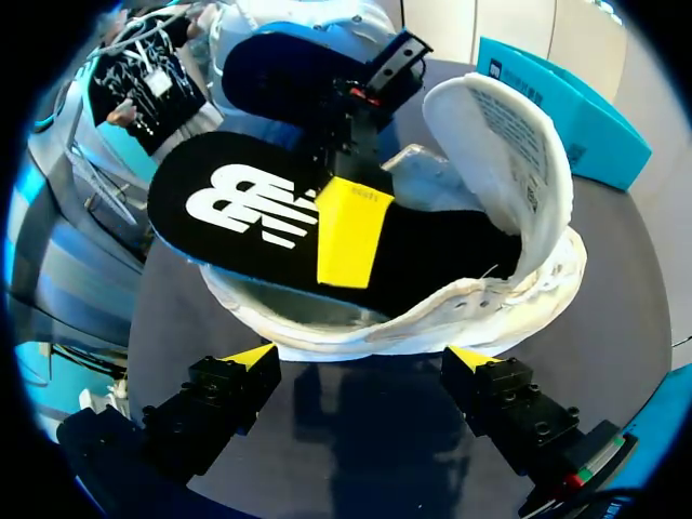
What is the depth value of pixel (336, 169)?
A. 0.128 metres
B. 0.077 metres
B.
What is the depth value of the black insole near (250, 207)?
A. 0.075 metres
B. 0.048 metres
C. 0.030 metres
A.
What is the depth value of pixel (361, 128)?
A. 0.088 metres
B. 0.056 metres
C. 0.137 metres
A.
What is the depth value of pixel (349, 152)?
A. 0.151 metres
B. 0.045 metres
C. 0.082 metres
C.
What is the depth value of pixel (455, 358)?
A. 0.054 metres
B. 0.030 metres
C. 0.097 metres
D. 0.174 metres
C.
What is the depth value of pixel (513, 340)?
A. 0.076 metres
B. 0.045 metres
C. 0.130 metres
C.
